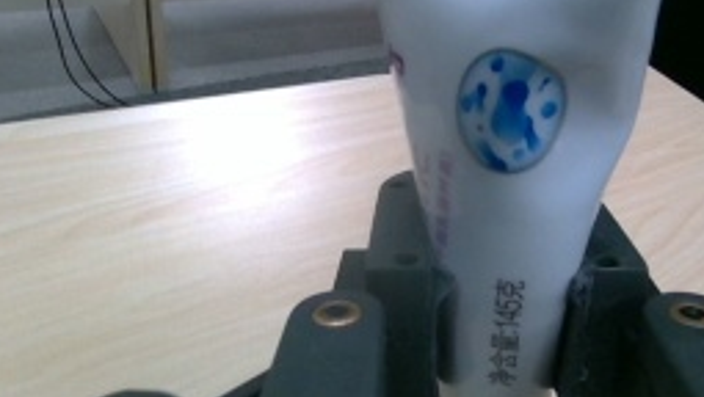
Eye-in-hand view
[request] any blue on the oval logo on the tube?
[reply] Yes, the oval logo has blue blobs on it.
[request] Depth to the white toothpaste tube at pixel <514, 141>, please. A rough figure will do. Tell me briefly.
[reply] It's roughly 7 cm from the lens.
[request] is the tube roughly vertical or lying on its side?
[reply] roughly vertical
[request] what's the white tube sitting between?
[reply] It's between the two dark jaws of the gripper.
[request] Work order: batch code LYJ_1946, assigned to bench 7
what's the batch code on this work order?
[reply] The batch code is LYJ_1946.
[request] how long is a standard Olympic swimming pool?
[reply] A standard Olympic swimming pool is 50 metres long.
